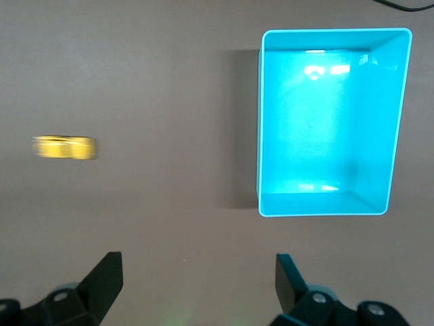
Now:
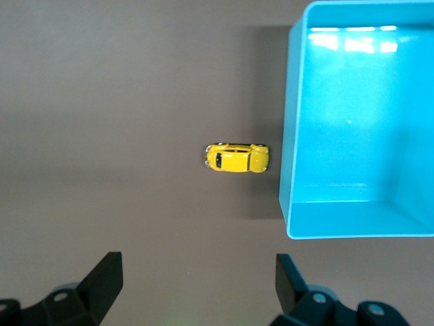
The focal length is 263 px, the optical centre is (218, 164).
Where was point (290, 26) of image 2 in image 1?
[258, 49]
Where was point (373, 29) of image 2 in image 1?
[324, 52]
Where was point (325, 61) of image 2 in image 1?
[288, 77]
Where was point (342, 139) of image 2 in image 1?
[307, 139]
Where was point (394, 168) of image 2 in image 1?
[352, 164]
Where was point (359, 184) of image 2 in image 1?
[323, 177]
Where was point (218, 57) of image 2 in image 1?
[204, 73]
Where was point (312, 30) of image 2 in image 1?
[276, 53]
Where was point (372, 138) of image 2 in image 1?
[331, 138]
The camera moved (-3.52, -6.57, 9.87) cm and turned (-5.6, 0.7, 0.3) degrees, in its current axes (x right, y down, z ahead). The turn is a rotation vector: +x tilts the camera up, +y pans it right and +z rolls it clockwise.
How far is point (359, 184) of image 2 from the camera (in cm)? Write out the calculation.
In image 1: (323, 177)
Lens distortion: small
Without the rotation = (323, 177) rotated by (5.6, -0.7, -0.3) degrees = (319, 151)
Disparity in x = 319 − 359 = -40 px
Pixels from centre = 319 − 218 = 101 px
Depth = (focal length × move right − pixels from centre × move ahead) / disparity = (263 × (-3.52) − 101 × 9.87) / (-40) = (-925.76 − 996.87) / (-40) = -1922.63 / (-40) = 48.1 cm
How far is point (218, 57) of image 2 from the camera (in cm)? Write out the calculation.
In image 1: (204, 73)
Lens distortion: small
Without the rotation = (204, 73) rotated by (5.6, -0.7, -0.3) degrees = (200, 43)
Disparity in x = 200 − 218 = -18 px
Pixels from centre = 200 − 218 = -18 px
Depth = (focal length × move right − pixels from centre × move ahead) / disparity = (263 × (-3.52) − (-18) × 9.87) / (-18) = (-925.76 − (-177.66)) / (-18) = -748.1 / (-18) = 41.6 cm
